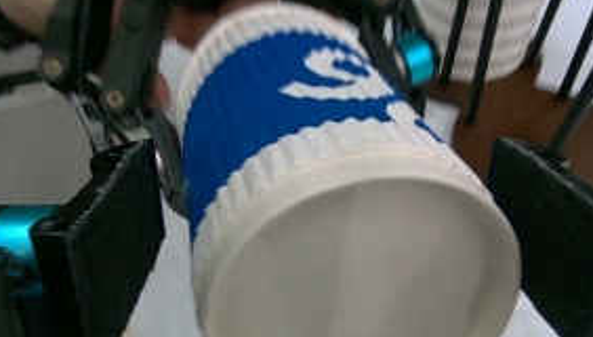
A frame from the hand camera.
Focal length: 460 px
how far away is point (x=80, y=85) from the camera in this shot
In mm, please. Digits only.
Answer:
145
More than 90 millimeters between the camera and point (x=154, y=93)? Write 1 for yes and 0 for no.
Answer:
1
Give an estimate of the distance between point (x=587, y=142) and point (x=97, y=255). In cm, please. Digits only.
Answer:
28.8
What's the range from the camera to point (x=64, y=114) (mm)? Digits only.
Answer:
1108
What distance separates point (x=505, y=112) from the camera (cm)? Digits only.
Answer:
29.7
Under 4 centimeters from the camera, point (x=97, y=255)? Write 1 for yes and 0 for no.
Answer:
0
